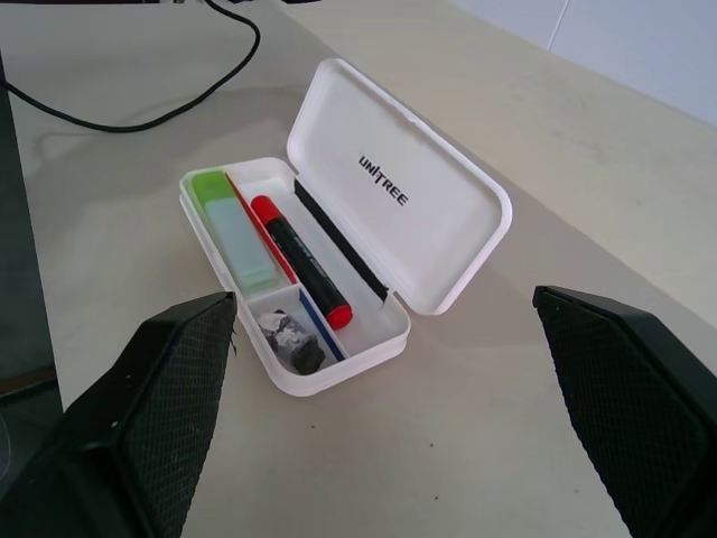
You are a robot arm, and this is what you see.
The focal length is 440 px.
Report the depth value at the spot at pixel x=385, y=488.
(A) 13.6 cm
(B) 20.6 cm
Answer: B
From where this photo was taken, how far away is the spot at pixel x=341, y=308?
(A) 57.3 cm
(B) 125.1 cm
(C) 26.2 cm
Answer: C
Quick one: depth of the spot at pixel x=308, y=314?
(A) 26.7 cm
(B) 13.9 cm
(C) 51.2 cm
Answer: A
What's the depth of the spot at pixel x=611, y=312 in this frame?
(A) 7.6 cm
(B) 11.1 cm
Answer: A
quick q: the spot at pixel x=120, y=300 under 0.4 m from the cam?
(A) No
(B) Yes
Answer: B
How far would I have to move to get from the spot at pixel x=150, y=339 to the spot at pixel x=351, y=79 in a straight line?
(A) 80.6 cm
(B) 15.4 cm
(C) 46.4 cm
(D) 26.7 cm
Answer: D
